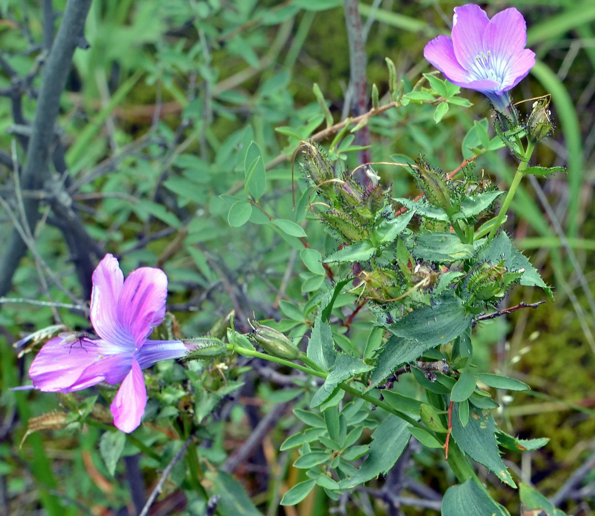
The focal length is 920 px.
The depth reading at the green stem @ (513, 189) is 27 cm.
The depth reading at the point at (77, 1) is 35 cm.
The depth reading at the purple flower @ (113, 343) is 28 cm.
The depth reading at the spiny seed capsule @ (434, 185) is 27 cm.
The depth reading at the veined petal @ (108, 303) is 28 cm.
